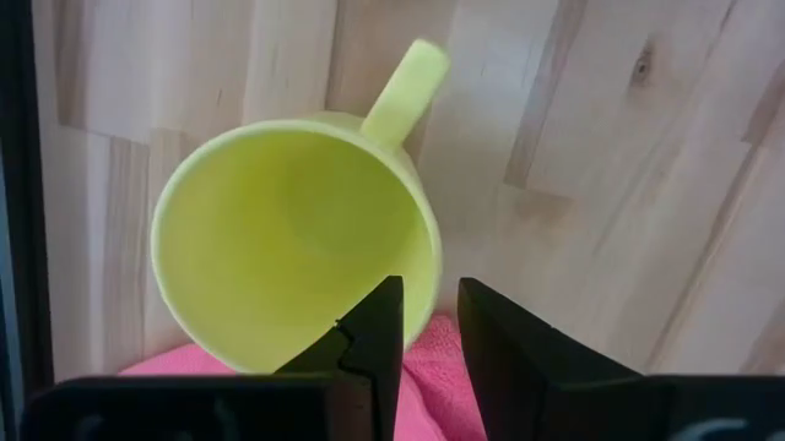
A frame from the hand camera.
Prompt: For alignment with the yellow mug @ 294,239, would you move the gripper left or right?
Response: left

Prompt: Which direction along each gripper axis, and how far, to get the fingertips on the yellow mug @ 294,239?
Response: left: 2.5in / down: 0.9in / forward: 3.7in

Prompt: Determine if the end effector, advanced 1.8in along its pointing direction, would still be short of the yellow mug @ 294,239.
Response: yes

